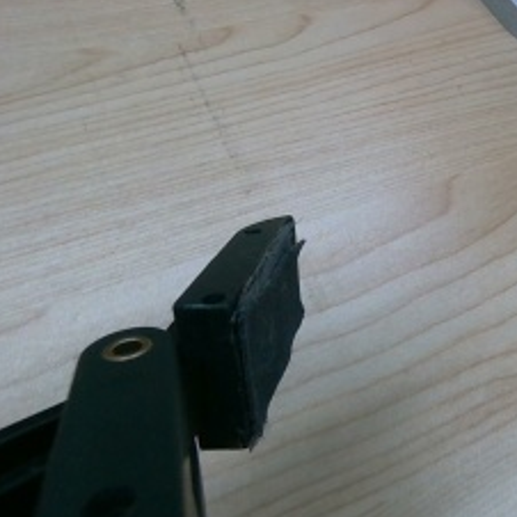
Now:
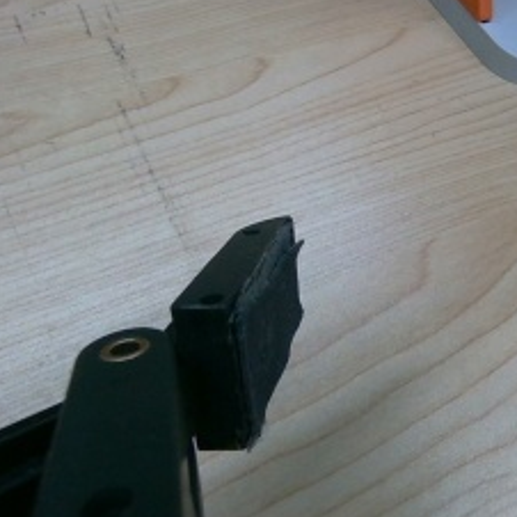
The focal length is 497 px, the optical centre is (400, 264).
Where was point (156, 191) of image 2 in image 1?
[212, 119]
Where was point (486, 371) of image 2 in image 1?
[502, 287]
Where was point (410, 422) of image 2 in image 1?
[433, 323]
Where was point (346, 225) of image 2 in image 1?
[379, 158]
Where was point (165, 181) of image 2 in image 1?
[220, 112]
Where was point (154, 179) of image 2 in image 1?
[210, 110]
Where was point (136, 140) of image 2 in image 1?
[194, 77]
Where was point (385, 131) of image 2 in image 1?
[415, 82]
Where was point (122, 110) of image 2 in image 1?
[182, 52]
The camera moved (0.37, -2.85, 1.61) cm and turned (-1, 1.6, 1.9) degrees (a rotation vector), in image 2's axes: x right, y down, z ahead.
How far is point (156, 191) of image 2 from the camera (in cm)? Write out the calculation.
Match in image 1: (212, 119)
Lens distortion: small
Without the rotation = (212, 119) rotated by (1, -1.6, -1.9) degrees = (190, 115)
Parallax in y = 115 - 191 = -76 px
Pixels from centre = 115 - 264 = -149 px
Depth = (focal length · move down - pixels from centre · move ahead) / parallax = (497 · (-2.85) - (-149) · 1.61) / (-76) = (-1416.45 - (-239.89)) / (-76) = -1176.56 / (-76) = 15.5 cm
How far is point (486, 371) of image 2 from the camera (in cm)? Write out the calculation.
Match in image 1: (502, 287)
Lens distortion: small
Without the rotation = (502, 287) rotated by (1, -1.6, -1.9) degrees = (488, 275)
Parallax in y = 275 - 371 = -96 px
Pixels from centre = 275 - 264 = 11 px
Depth = (focal length · move down - pixels from centre · move ahead) / parallax = (497 · (-2.85) - 11 · 1.61) / (-96) = (-1416.45 - 17.71) / (-96) = -1434.16 / (-96) = 14.9 cm
